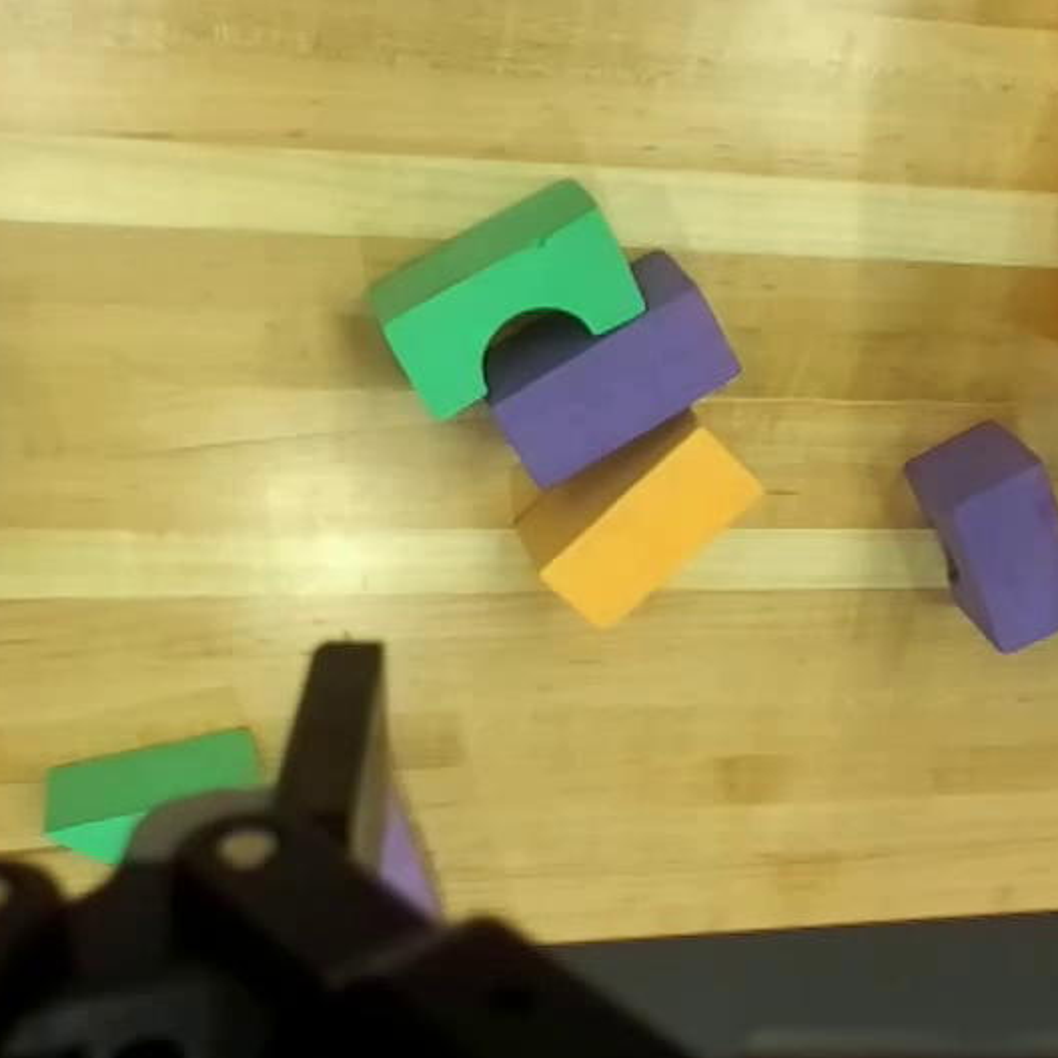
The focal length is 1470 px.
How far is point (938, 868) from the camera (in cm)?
64.4
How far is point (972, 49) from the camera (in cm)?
47.2
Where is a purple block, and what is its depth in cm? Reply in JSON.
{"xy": [588, 395], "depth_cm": 45.6}
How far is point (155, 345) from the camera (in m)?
0.462
